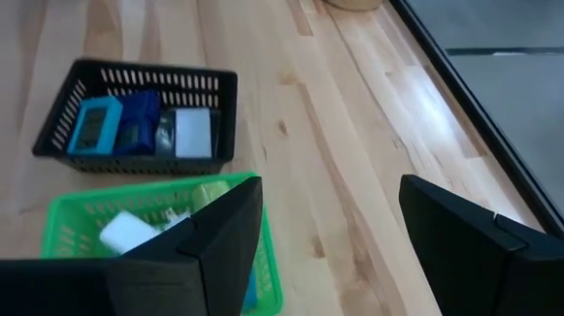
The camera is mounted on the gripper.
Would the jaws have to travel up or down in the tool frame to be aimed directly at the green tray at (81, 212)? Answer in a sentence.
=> For pointing at the green tray at (81, 212), the required vertical shift in the gripper frame is down.
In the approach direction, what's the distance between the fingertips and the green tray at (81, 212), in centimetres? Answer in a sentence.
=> To be level with the green tray at (81, 212), the gripper must still advance 11.1 centimetres.
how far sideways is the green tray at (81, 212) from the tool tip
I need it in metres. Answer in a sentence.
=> The left/right gap between the gripper fingers and the green tray at (81, 212) measures 0.188 metres to the left.
